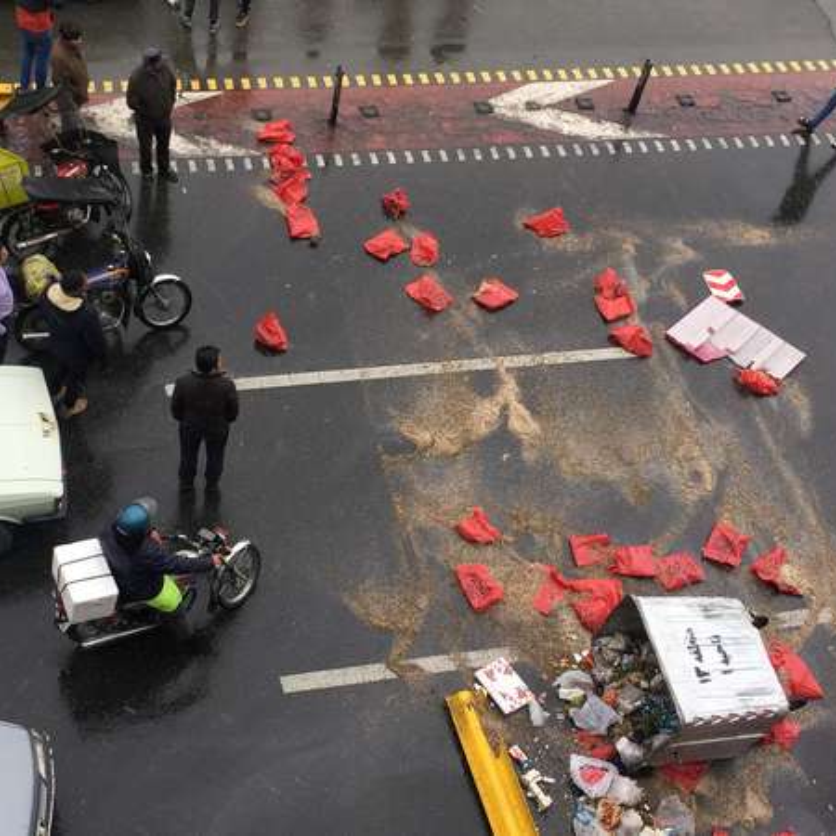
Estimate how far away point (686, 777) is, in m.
8.773
